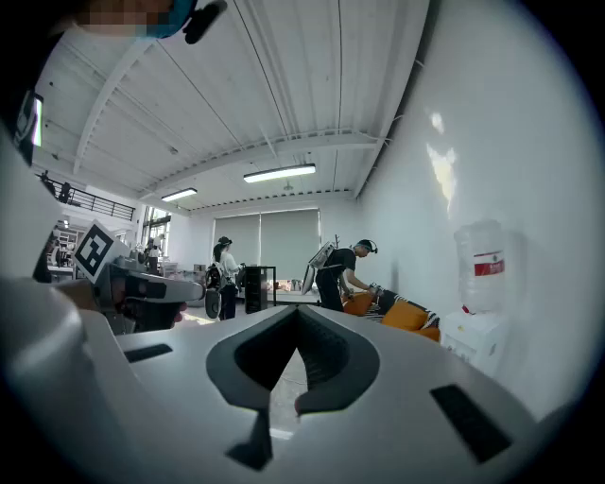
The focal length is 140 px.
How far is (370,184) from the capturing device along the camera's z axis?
2.690 meters

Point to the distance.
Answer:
(340, 274)

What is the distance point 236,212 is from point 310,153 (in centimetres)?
282.6

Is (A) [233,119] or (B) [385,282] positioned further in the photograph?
(B) [385,282]

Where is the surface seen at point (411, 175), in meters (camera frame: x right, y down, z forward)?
(1.204, -0.675, 1.284)

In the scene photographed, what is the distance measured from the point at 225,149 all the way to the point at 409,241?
2893mm

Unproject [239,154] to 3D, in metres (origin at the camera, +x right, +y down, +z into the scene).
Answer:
(-0.992, -1.275, 1.937)

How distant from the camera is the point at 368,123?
1531mm

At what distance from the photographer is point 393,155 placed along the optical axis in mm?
1594

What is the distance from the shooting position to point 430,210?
1056 mm

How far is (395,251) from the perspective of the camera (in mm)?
1804

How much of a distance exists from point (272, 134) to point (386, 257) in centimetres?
255.2

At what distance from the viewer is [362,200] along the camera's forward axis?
131.25 inches

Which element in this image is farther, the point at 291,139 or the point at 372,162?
the point at 372,162

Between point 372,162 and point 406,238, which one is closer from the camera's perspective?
point 406,238

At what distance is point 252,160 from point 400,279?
2.736m

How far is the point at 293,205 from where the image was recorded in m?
3.821

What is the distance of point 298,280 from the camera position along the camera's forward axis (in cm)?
358.4
